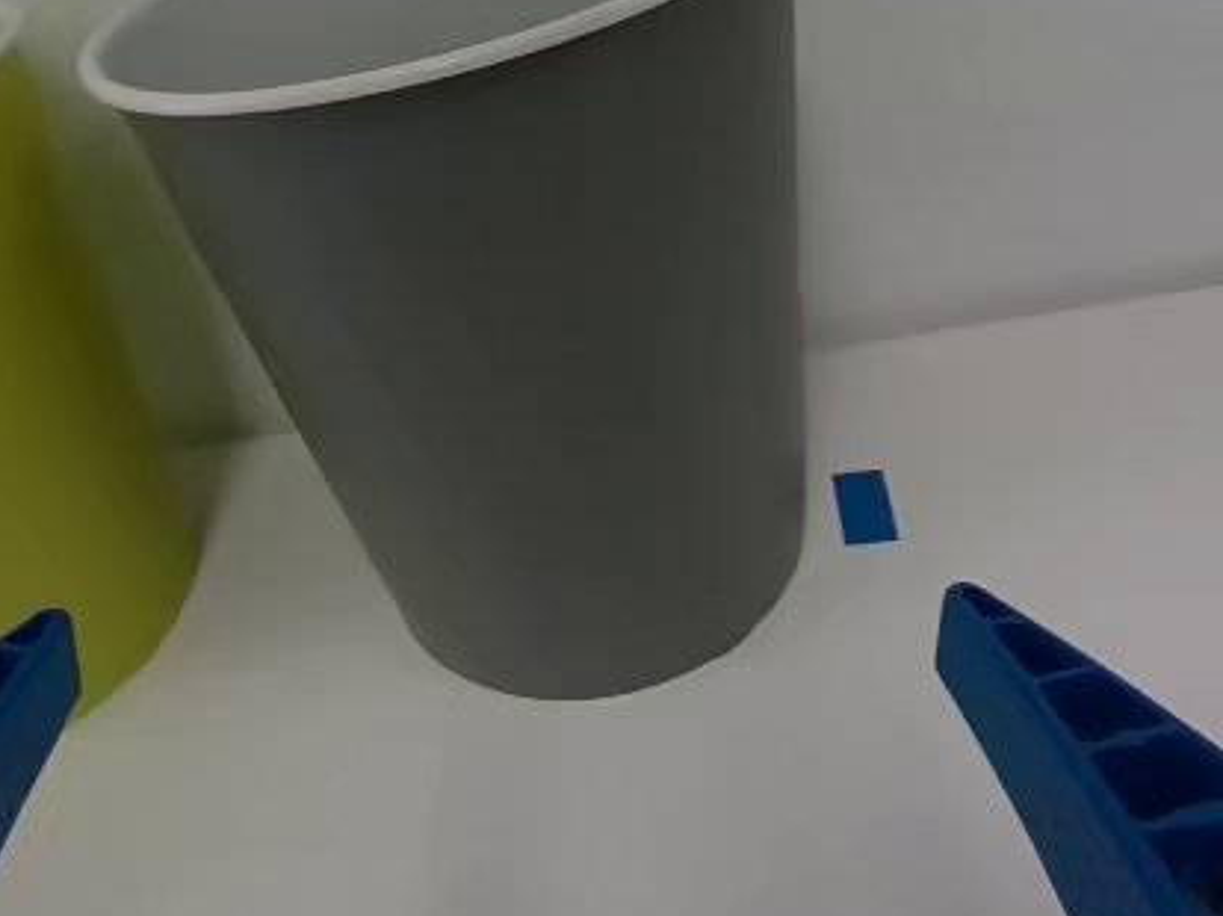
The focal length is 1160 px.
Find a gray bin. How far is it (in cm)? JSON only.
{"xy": [521, 229], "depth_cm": 27.3}
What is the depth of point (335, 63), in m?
0.40
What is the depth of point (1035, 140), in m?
0.46
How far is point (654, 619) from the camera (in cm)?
36.1
